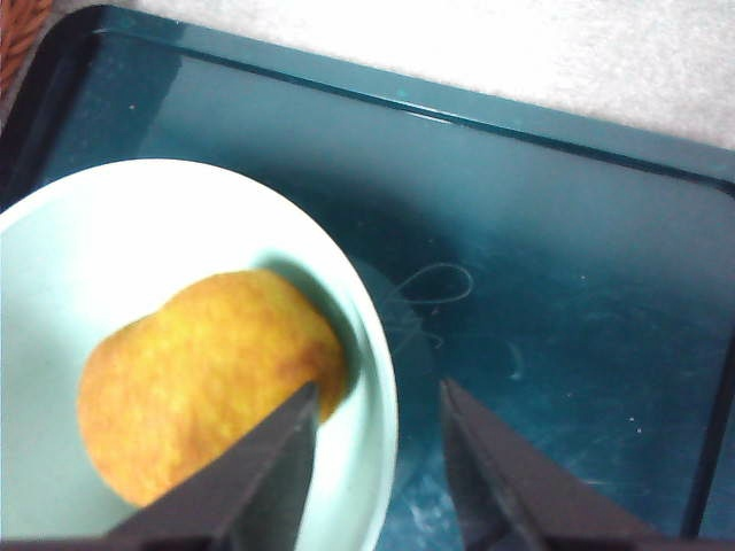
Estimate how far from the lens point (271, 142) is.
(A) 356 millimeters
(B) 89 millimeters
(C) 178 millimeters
(C) 178 millimeters

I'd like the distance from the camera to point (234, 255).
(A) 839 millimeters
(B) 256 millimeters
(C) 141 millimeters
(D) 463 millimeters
(C) 141 millimeters

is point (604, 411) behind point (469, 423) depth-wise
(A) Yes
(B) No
(A) Yes

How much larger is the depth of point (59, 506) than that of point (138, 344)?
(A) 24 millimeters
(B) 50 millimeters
(A) 24 millimeters

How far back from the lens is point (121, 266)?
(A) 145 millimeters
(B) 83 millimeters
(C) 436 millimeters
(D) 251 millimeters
(A) 145 millimeters

